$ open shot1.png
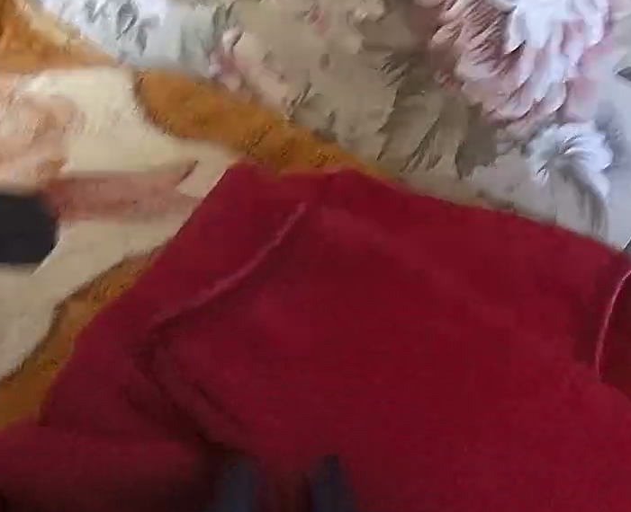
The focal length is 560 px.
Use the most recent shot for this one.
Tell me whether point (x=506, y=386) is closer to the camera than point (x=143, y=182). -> Yes
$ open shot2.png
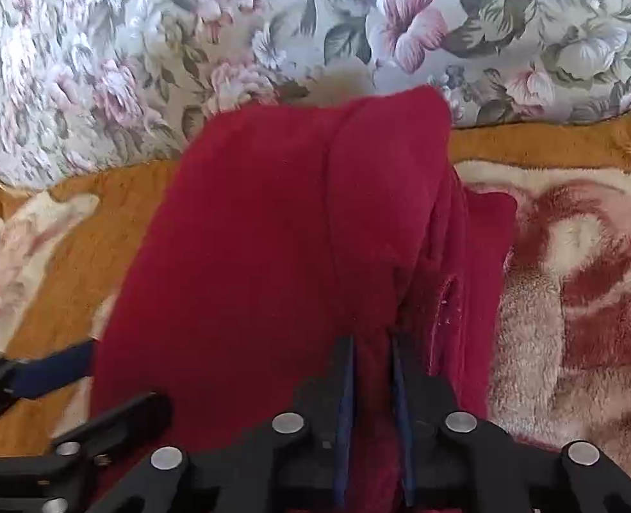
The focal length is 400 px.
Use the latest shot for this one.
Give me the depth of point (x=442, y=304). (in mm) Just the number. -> 135
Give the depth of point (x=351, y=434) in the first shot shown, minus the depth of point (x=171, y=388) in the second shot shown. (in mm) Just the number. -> -34
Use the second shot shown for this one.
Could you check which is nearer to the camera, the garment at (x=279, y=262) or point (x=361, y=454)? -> point (x=361, y=454)
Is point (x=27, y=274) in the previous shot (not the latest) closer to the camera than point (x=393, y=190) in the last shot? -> No
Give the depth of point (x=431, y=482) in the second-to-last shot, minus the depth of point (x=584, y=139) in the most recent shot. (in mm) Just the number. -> -104
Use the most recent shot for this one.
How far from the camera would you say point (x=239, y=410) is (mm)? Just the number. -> 142
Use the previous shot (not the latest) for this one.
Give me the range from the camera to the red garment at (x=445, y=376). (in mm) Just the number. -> 142
